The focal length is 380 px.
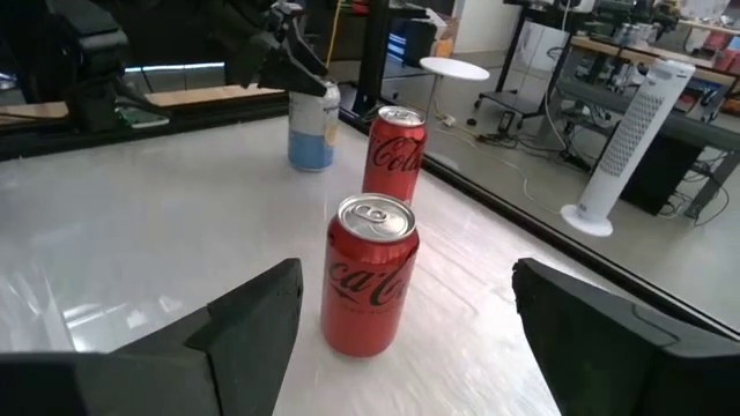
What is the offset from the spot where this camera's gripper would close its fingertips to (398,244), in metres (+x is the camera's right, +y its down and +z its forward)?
(0.004, 0.004, 0.136)

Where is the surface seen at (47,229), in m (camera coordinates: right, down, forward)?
(-0.327, 0.019, 0.374)

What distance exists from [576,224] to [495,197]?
1988mm

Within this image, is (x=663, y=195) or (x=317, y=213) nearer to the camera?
(x=317, y=213)

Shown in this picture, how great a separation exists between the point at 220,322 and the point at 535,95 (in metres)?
4.343

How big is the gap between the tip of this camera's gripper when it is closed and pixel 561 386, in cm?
4.5

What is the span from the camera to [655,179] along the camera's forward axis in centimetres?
243.4

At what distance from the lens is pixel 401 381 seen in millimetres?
299

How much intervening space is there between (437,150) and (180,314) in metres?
2.639

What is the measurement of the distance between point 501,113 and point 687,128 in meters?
1.663

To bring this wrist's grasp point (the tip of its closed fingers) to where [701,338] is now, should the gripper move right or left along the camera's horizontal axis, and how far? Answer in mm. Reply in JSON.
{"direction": "right", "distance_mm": 43}

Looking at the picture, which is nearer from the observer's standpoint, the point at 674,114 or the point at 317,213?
the point at 317,213

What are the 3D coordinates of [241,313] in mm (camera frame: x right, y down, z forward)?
(-25, 20, 71)

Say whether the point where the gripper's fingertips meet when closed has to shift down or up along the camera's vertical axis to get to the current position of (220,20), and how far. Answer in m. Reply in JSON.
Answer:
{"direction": "up", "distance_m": 0.218}

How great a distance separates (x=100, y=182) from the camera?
448 millimetres

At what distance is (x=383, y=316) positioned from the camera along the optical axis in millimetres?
276

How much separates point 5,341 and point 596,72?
385.6cm

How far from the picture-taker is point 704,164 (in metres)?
2.364

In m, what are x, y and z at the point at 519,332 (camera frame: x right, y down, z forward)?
(0.138, 0.117, 0.360)

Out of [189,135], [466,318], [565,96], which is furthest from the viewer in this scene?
[565,96]

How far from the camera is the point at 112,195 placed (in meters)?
0.431

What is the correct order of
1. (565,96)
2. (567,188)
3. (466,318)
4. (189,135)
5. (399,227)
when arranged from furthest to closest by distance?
1. (565,96)
2. (567,188)
3. (189,135)
4. (466,318)
5. (399,227)

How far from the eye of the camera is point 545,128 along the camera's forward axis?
11.073 ft

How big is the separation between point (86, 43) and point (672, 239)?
285.8 cm

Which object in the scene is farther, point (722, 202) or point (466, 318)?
point (722, 202)

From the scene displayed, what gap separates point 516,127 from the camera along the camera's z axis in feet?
11.446

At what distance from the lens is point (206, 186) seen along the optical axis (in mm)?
474
